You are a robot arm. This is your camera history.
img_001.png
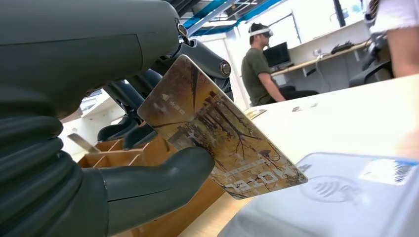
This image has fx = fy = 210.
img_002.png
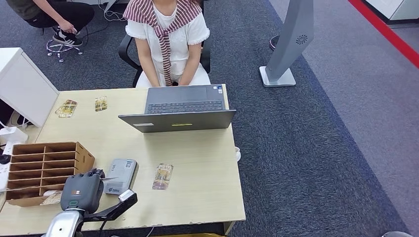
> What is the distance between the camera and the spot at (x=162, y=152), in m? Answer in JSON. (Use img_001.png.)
{"answer_m": 0.182}
